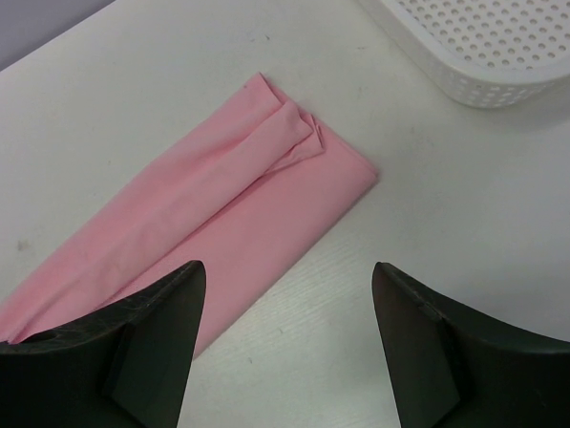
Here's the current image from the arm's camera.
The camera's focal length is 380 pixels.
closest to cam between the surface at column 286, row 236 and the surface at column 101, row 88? The surface at column 286, row 236.
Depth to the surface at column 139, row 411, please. ~8.8 cm.
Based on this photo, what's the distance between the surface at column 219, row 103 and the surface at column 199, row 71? ~5.2 cm.
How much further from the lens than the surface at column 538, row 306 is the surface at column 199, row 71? ~13.7 cm.
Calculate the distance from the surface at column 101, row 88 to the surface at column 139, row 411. ~45.9 cm.
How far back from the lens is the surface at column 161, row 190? ~39.8 cm.
